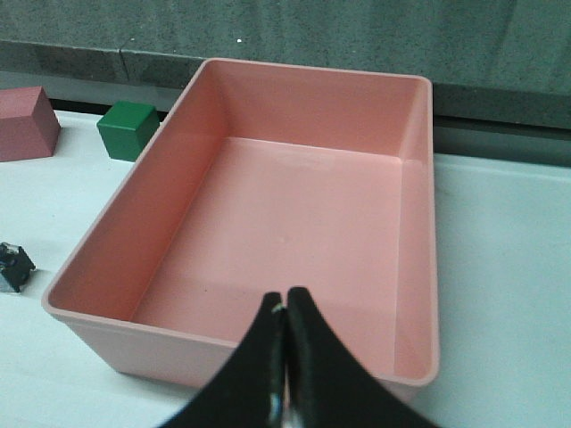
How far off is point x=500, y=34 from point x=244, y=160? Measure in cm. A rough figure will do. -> ~34 centimeters
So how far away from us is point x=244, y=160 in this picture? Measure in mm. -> The camera is 513 millimeters from point x=244, y=160.
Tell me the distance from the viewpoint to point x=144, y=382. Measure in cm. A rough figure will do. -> Estimated at 34 centimeters.
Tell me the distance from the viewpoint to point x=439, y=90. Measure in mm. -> Depth: 463 millimeters.
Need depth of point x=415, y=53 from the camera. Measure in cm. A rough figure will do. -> It's about 50 centimeters away.
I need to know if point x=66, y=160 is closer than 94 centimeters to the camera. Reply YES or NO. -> YES
